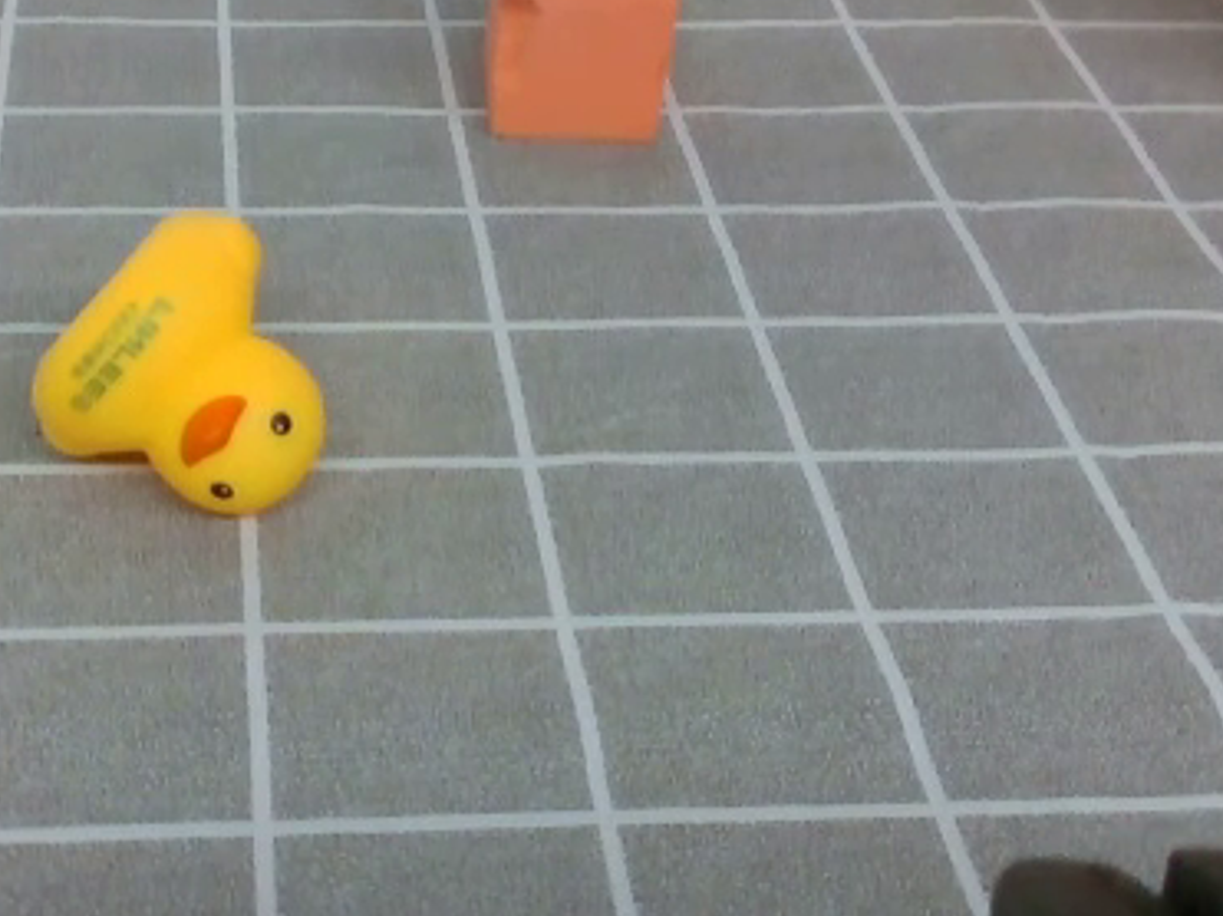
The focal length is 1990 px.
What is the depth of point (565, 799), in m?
0.290
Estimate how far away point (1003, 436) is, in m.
0.359
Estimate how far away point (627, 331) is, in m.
0.380
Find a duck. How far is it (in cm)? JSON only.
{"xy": [163, 373], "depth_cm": 31.5}
